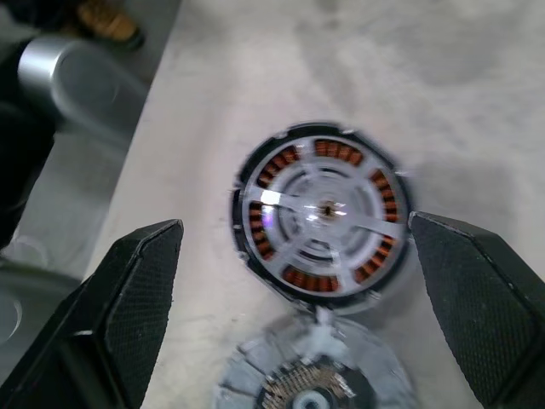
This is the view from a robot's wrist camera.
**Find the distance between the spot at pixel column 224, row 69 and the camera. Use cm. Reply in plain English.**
Looking through the camera, the spot at pixel column 224, row 69 is about 21 cm away.

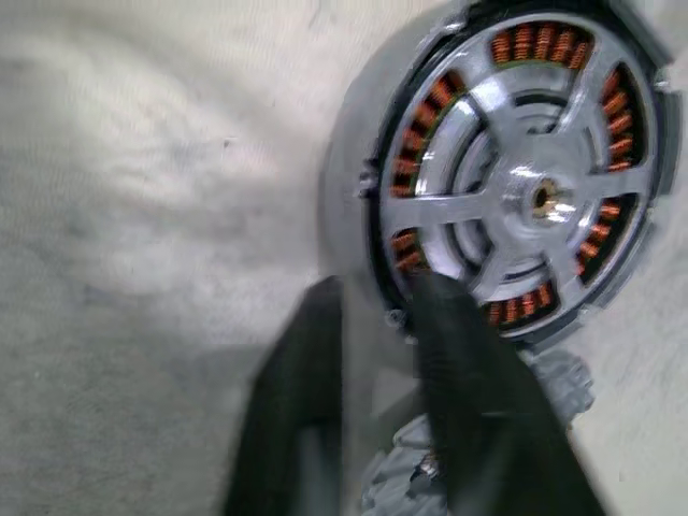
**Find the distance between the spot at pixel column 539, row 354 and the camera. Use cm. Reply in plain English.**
Looking through the camera, the spot at pixel column 539, row 354 is about 13 cm away.

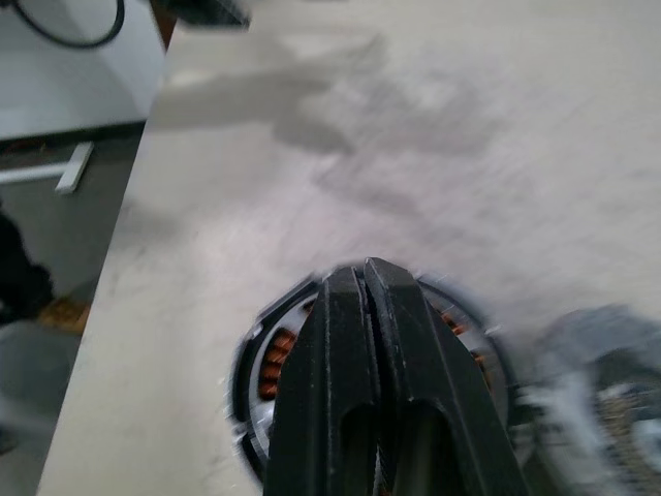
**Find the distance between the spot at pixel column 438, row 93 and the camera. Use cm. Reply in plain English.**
Looking through the camera, the spot at pixel column 438, row 93 is about 29 cm away.

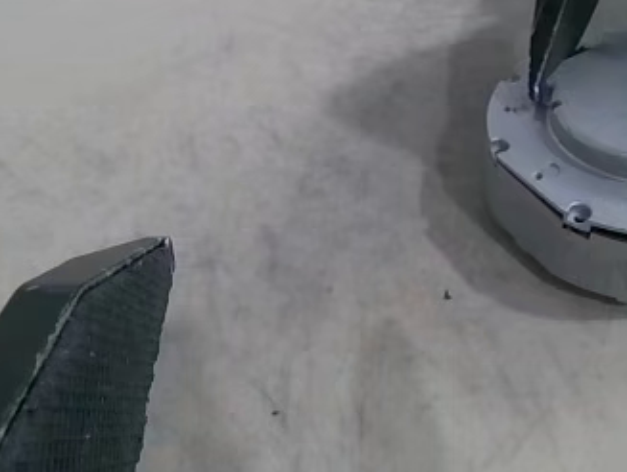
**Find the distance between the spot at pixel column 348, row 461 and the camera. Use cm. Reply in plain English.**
Looking through the camera, the spot at pixel column 348, row 461 is about 19 cm away.

